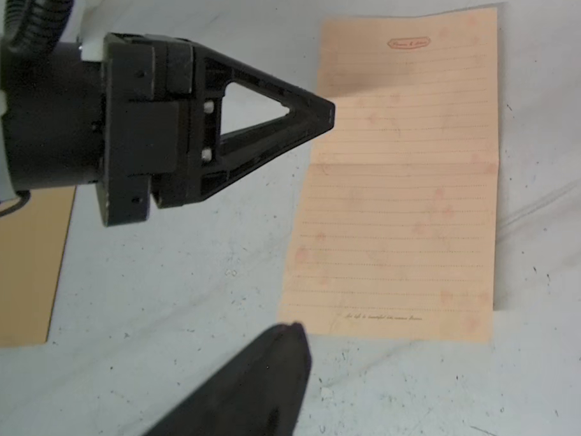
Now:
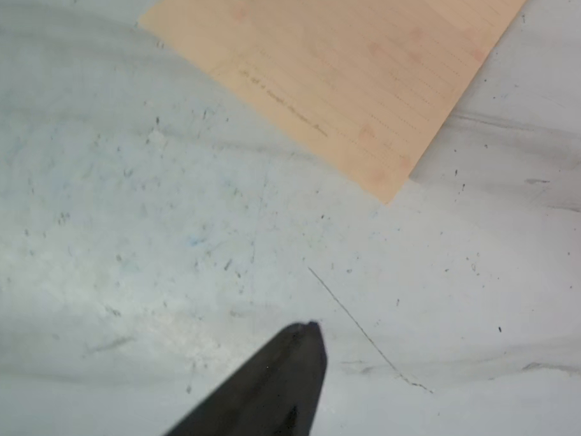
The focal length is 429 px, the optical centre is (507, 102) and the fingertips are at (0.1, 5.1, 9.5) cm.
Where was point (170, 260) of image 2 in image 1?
out of view
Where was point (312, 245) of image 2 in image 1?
[463, 406]
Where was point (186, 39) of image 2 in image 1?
[306, 320]
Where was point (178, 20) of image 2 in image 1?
[295, 311]
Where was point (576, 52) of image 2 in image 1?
[570, 93]
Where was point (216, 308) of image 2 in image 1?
out of view
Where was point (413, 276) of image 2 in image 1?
[555, 382]
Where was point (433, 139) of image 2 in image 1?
[495, 262]
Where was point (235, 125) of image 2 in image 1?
[365, 349]
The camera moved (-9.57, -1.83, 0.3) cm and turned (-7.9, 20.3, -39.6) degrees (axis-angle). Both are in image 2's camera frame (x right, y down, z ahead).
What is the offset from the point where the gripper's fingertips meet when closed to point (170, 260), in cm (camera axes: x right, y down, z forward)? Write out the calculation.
Same point in image 1: out of view, so can't triangulate
Depth ≈ 20.8 cm
Right of the camera ≈ -16.4 cm
Down from the camera ≈ 7.1 cm
Offset = (right, down, depth) - fingertips = (-16.4, 7.1, 20.8) - (0.1, 5.1, 9.5) = (-16.5, 2.0, 11.3) cm
If I closed now, would that point be between the fingertips? no
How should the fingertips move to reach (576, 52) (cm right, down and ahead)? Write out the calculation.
Same point in image 1: (570, 93)
Lens distortion: small
Corrected for the turn = (570, 93) rotated by (7.9, -20.3, 39.6) degrees = (439, 29)
Disparity in x = 439 - 576 = -137 px
Pixels from centre = 439 - 507 = -68 px
Depth = (focal length · move right - pixels from centre · move ahead) / disparity = (429 · (-9.57) - (-68) · 0.3) / (-137) = (-4105.53 - (-20.4)) / (-137) = -4085.13 / (-137) = 29.8 cm
Right of the camera ≈ 4.9 cm
Down from the camera ≈ -3.3 cm
Offset = (right, down, depth) - fingertips = (4.9, -3.3, 29.8) - (0.1, 5.1, 9.5) = (4.8, -8.4, 20.3) cm
If I closed now, would that point be between the fingertips? no
